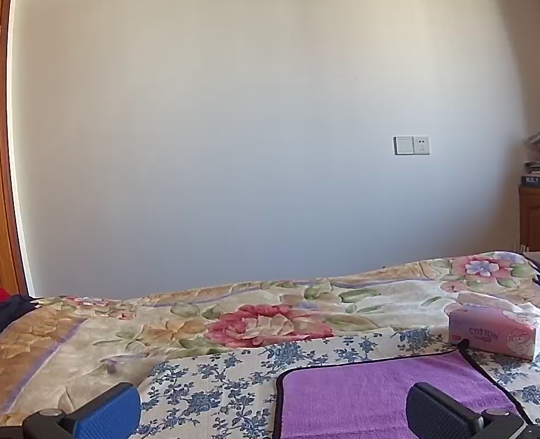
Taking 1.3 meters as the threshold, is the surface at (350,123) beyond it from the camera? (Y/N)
Y
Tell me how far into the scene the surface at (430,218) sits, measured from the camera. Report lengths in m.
1.89
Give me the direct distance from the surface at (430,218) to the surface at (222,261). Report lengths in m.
1.01
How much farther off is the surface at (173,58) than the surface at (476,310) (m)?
1.22
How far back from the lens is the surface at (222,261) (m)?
1.90
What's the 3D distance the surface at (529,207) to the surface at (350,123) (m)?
0.99
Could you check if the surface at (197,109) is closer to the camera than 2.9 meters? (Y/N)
Y
